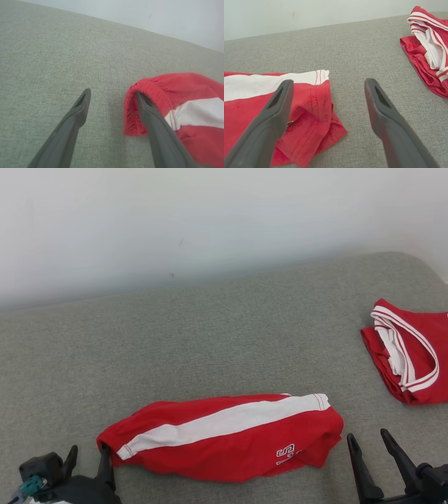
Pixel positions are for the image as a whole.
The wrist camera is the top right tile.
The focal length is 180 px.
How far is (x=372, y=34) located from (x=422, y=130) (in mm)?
236

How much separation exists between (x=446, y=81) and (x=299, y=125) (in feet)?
0.577

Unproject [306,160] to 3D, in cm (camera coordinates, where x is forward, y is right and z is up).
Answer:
(17.0, -2.8, -7.3)

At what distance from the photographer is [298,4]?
1.952 feet

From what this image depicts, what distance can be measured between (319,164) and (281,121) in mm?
114

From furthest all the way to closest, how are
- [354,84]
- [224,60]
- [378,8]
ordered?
[378,8]
[224,60]
[354,84]

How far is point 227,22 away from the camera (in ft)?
2.038

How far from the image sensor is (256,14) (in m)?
0.610

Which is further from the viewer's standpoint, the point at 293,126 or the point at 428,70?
the point at 428,70

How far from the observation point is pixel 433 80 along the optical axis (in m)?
0.221

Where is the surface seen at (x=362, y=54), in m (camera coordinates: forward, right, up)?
(0.310, 0.046, 0.052)

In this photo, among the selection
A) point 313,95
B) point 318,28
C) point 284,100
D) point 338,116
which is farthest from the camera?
point 318,28

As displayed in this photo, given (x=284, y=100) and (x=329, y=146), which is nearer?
(x=284, y=100)

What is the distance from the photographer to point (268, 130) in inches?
2.96

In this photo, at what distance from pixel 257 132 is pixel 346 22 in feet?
2.017

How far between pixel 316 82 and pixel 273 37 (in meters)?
0.313

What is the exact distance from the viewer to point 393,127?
77mm

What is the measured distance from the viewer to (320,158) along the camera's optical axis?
0.186m

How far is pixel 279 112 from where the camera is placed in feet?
0.279

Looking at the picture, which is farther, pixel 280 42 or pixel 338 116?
pixel 280 42

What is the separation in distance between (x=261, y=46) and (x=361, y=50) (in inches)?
9.09

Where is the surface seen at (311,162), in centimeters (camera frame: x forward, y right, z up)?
(18.4, -2.6, -8.1)

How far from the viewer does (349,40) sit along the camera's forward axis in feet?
1.186
